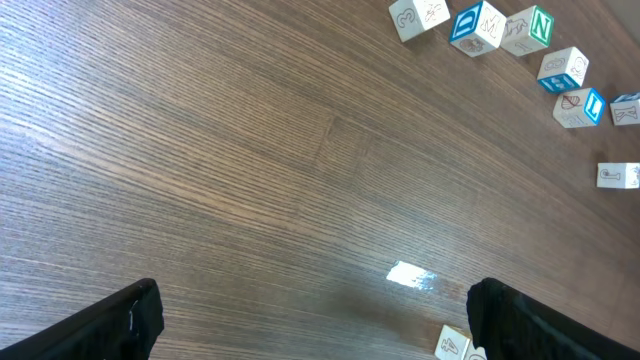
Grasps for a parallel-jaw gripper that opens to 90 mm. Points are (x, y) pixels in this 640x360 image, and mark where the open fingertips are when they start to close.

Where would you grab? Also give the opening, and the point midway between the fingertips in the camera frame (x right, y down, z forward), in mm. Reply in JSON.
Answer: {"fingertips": [[544, 98], [559, 45]], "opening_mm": 63, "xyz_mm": [245, -116, 342]}

